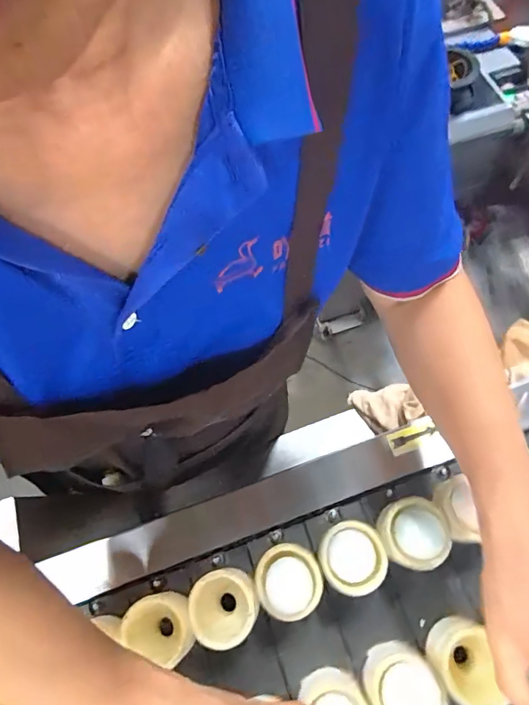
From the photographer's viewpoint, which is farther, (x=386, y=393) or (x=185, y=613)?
(x=386, y=393)

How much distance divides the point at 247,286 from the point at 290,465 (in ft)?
1.822

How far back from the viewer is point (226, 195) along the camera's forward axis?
182 millimetres

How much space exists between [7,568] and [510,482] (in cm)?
35.2

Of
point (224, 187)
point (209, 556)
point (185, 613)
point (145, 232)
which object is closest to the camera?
point (224, 187)

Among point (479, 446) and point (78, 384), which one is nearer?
point (78, 384)

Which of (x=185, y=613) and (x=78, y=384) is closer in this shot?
(x=78, y=384)

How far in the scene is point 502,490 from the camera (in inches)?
12.05

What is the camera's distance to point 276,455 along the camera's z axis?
773 mm

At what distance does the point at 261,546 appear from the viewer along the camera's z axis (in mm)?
461

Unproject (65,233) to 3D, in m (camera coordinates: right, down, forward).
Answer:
(-0.084, -0.050, 0.187)

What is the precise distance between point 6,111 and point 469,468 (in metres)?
0.342

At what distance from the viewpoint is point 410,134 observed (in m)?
0.253

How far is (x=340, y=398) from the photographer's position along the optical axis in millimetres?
1464

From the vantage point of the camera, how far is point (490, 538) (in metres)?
0.305

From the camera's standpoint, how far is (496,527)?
0.989 feet

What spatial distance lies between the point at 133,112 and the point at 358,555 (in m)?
0.384

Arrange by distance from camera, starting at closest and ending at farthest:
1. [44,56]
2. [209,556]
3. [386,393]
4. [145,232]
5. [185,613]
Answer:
[44,56] < [145,232] < [185,613] < [209,556] < [386,393]

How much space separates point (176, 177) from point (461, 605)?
449mm

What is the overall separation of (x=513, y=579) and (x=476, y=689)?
17.2 cm

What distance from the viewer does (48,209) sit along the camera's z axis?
176mm

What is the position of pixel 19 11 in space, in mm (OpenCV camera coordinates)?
(-78, -108, 141)

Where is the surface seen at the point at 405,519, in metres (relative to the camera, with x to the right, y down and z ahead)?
(0.129, 0.154, 0.410)
